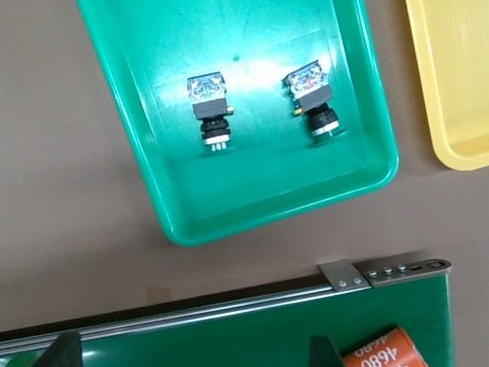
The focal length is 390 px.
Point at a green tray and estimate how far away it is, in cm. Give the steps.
Pixel: (167, 22)
Edges: (118, 107), (368, 29)
Size in pixels = sqrt((368 - 118)**2 + (107 - 29)**2) = 262 px
True size ~ 24.9 cm
Depth = focal length * true size / size in pixels = 390 * 24.9 / 262 = 37.1 cm
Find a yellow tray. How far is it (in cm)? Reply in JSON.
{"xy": [475, 11], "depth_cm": 37.5}
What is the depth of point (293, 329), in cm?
38.4
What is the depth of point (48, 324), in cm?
46.2
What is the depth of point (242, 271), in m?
0.443
